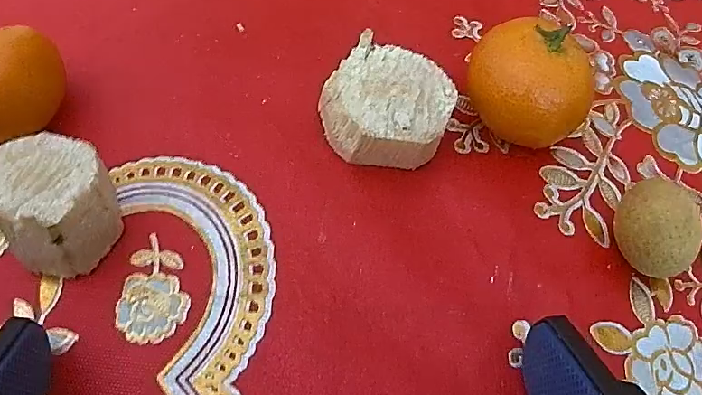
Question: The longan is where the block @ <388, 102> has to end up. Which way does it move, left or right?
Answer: right

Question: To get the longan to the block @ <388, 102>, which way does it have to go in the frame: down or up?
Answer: up

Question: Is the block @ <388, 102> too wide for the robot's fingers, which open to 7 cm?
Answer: nope

